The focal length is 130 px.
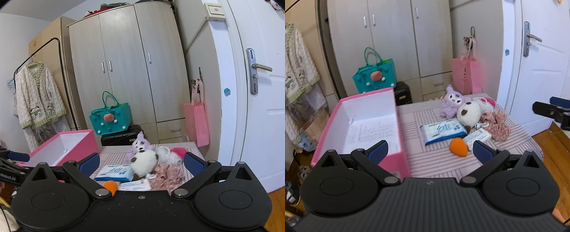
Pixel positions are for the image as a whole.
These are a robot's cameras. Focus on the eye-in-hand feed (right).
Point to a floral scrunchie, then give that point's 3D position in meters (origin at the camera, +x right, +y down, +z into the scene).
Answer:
[497, 126], at (0.207, 0.048, 0.362)

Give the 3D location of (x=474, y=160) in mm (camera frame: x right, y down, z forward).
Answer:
(114, 124, 303)

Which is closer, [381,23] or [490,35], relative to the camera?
[490,35]

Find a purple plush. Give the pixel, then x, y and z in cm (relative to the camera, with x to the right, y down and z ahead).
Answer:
[450,103], at (7.2, -2.4, 44.1)

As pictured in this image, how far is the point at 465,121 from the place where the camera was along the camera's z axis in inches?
15.09

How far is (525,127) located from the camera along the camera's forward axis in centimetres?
92.6

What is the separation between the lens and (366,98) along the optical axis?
1.389 feet

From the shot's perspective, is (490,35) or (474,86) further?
(474,86)

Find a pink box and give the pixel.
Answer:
[399, 125]

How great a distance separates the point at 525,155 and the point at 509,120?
41.0cm

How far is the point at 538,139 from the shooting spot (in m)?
0.99

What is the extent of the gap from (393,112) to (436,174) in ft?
0.93

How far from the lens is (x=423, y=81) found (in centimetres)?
122.9

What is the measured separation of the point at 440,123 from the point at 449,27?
3.262ft

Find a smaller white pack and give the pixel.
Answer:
(478,137)

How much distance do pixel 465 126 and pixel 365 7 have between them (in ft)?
3.54

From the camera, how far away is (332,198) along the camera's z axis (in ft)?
0.12

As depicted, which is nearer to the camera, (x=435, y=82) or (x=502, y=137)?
(x=502, y=137)

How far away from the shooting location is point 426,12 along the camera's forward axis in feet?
2.93

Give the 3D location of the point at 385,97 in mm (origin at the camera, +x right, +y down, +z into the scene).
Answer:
(-151, -43, 441)

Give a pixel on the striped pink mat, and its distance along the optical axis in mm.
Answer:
(427,160), 315 mm

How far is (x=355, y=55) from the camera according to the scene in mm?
891

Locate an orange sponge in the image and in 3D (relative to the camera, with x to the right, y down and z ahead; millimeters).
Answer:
(459, 147), at (75, 94, 323)
